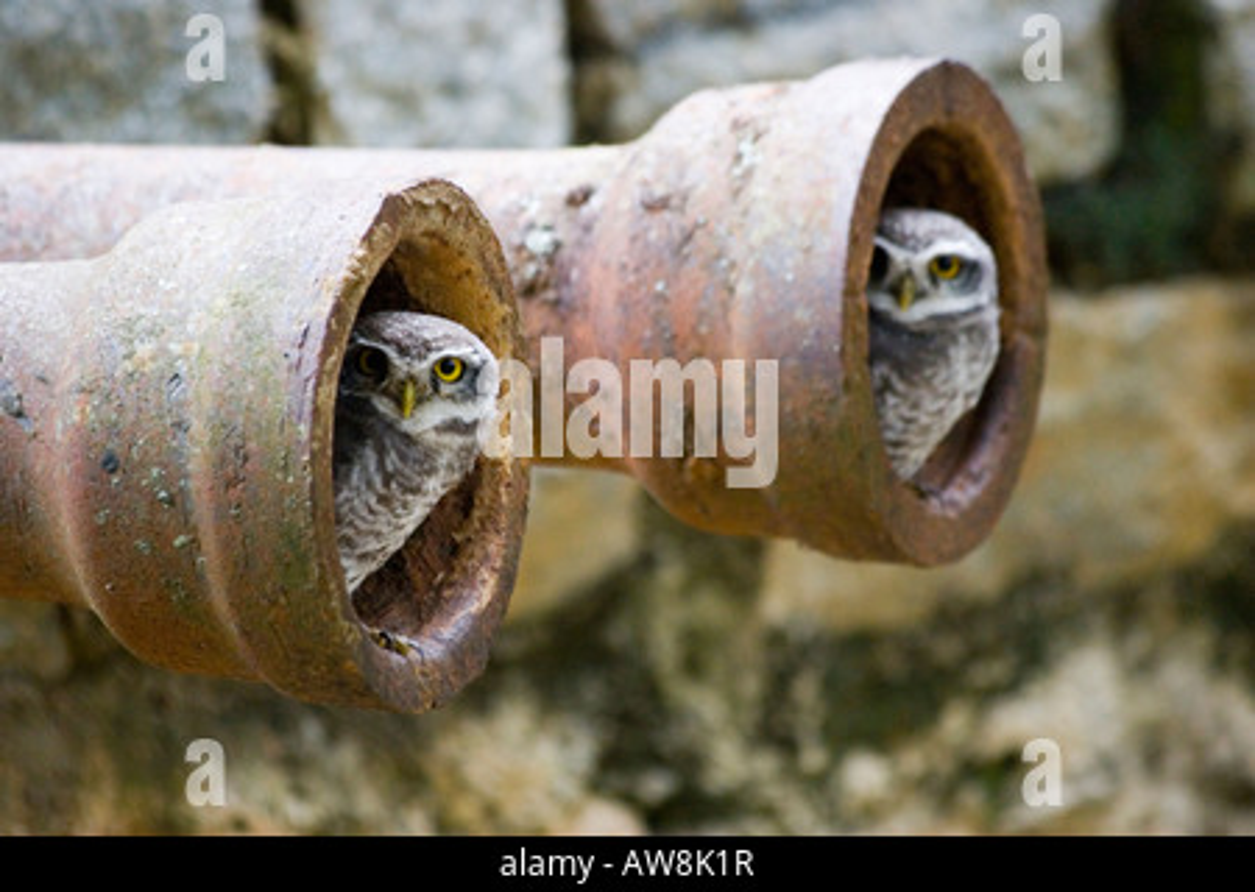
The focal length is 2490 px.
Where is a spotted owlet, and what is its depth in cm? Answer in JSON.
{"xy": [405, 430], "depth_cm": 102.9}
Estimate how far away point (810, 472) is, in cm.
103.0
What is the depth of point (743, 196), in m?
1.043
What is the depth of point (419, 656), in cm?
93.5
